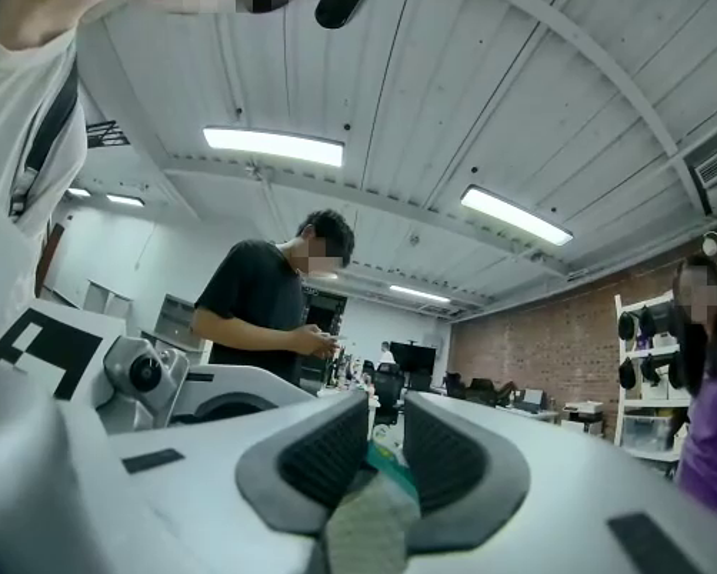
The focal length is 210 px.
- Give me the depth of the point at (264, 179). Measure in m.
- 2.04 m
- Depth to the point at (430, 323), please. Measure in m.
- 4.88 m
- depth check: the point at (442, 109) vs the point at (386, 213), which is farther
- the point at (386, 213)
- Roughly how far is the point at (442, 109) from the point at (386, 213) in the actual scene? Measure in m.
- 1.23 m
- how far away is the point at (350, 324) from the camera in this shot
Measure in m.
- 4.78 m
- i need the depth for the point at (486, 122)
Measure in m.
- 1.21 m
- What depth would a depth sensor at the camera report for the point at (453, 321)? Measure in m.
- 4.72 m
